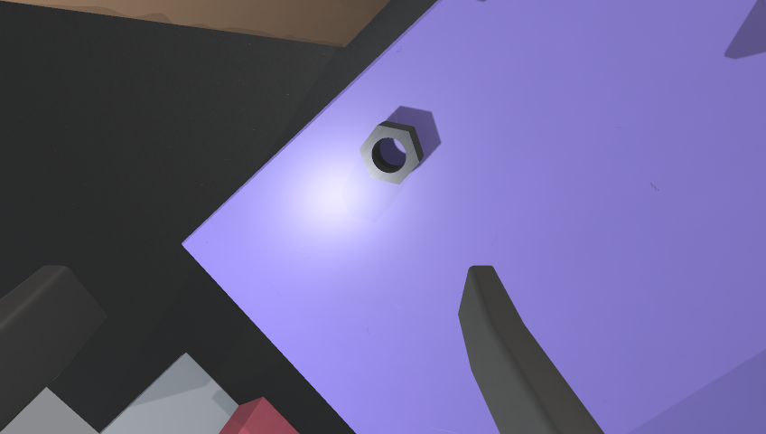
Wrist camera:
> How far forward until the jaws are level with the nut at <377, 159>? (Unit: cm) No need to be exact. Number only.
12
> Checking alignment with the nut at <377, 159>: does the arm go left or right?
right
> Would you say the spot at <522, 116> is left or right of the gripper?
right
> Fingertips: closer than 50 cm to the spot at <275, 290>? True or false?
true
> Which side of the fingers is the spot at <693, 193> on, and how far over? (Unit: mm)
right by 191
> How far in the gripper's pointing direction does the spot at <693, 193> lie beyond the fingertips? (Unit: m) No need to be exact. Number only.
0.08
